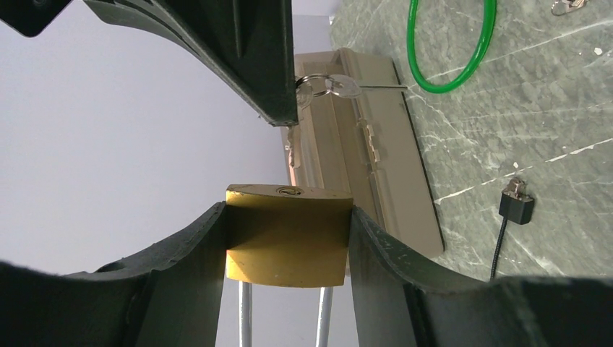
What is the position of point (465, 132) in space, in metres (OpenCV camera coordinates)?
(0.241, -0.064, 0.466)

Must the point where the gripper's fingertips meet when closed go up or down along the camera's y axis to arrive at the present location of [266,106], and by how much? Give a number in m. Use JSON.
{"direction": "up", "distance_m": 0.048}

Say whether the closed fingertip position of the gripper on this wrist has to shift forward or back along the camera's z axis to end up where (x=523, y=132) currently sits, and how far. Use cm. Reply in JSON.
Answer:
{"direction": "forward", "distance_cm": 23.0}

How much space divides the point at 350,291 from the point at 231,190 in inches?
27.17

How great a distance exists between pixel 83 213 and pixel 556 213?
2.691 feet

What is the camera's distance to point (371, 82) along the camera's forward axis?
58.8 cm

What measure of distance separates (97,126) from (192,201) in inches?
10.93

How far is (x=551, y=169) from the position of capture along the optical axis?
0.350 m

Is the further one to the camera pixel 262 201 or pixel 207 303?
pixel 262 201

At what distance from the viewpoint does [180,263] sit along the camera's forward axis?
0.263 ft

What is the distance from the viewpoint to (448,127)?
50.1 cm

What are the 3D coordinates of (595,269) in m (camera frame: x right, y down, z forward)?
(0.297, 0.096, 0.317)

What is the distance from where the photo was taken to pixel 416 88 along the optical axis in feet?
1.884

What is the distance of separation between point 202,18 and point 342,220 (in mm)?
109

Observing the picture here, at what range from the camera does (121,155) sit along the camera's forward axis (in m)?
0.710

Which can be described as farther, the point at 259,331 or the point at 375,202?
the point at 259,331

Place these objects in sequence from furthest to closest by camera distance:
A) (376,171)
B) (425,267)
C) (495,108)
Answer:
(376,171)
(495,108)
(425,267)

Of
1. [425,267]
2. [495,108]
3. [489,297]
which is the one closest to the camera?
[489,297]

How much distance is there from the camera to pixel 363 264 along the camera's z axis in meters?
0.104

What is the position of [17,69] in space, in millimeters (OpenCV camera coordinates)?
(-657, -241, 705)

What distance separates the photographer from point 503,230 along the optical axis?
40.5cm

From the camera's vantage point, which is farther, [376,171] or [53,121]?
[53,121]

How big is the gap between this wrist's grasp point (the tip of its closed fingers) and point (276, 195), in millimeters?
18

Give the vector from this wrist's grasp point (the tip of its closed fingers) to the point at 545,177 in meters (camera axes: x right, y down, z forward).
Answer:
(0.283, -0.015, 0.208)

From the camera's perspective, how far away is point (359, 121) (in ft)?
1.823

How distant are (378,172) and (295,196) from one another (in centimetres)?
40.7

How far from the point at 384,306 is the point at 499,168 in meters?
0.416
